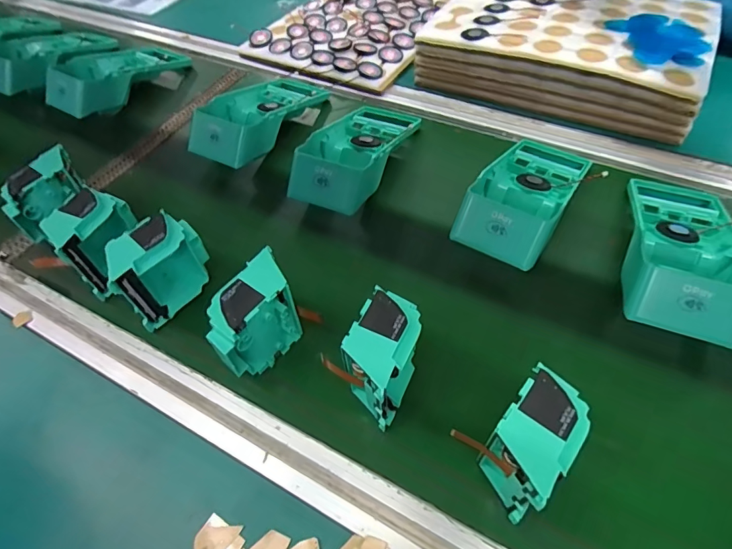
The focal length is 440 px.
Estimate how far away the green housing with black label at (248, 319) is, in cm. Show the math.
Opposite edges: (288, 284), (218, 355)
True span ≈ 7.8 cm
Apparent span = √((288 - 218)² + (355 - 284)²) = 100 px
Depth = focal length × true span / apparent span = 440 × 7.8 / 100 = 34.3 cm
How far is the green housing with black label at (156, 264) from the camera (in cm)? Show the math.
Opposite edges: (113, 293), (190, 225)
True span ≈ 8.8 cm
Apparent span = √((190 - 113)² + (293 - 225)²) = 103 px
Depth = focal length × true span / apparent span = 440 × 8.8 / 103 = 37.6 cm
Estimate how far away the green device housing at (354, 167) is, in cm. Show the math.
Opposite edges: (287, 195), (421, 119)
True span ≈ 16.9 cm
Apparent span = √((421 - 287)² + (195 - 119)²) = 154 px
Depth = focal length × true span / apparent span = 440 × 16.9 / 154 = 48.3 cm
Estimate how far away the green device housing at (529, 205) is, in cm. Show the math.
Opposite edges: (548, 146), (485, 254)
True span ≈ 12.4 cm
Apparent span = √((548 - 485)² + (254 - 146)²) = 125 px
Depth = focal length × true span / apparent span = 440 × 12.4 / 125 = 43.6 cm
